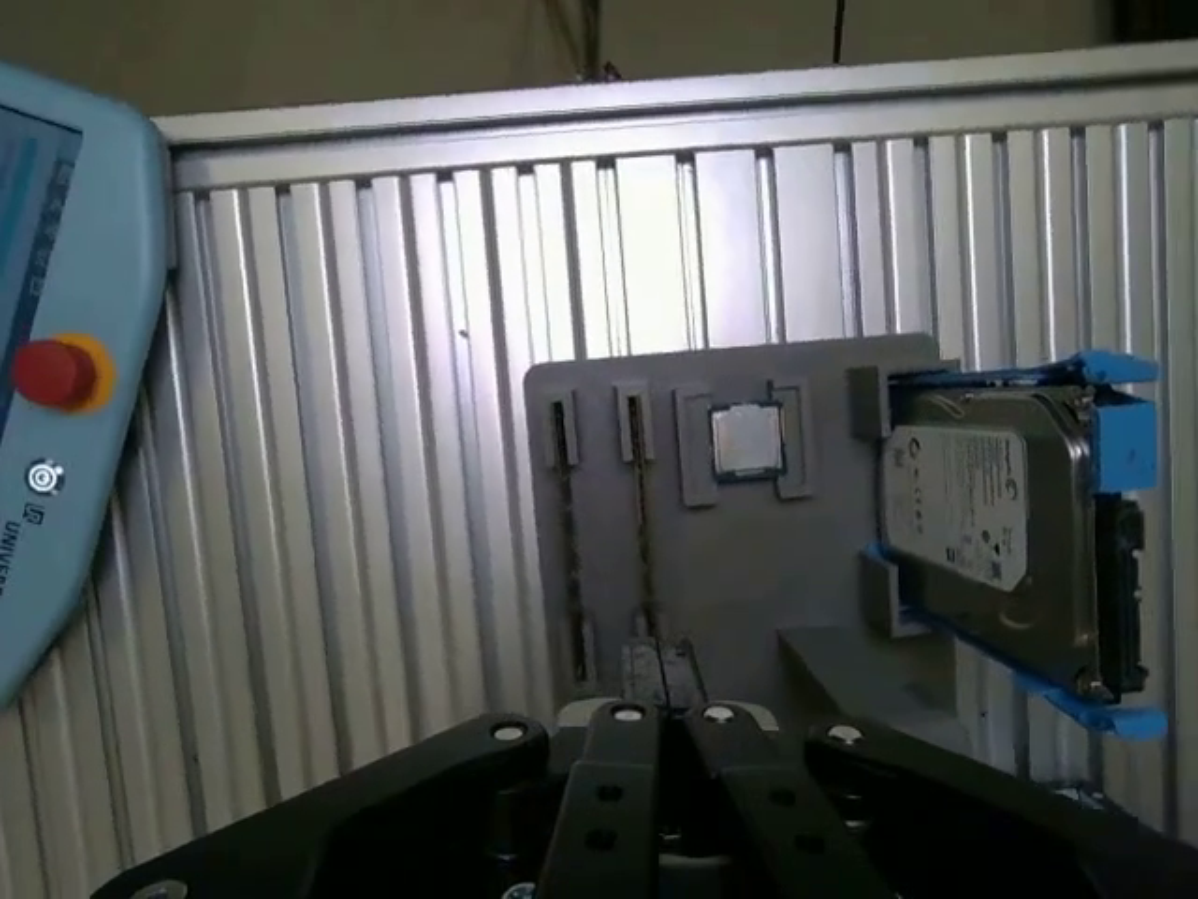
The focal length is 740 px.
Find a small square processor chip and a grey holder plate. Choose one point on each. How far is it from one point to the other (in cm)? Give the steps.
Small square processor chip: at (749, 441), depth ≈ 35.5 cm
Grey holder plate: at (740, 581), depth ≈ 37.1 cm
Offset across the image ≈ 7.0 cm
Depth offset = 37.1 - 35.5 = 1.6 cm
Distance = √(offset across the image² + depth offset²) = √(7.0² + 1.6²) = 7.2 cm
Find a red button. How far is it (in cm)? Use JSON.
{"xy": [58, 373], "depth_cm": 31.3}
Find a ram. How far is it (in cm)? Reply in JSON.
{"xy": [642, 532], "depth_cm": 36.4}
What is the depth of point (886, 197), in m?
0.368
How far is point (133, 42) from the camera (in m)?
1.107
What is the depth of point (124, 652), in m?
0.375
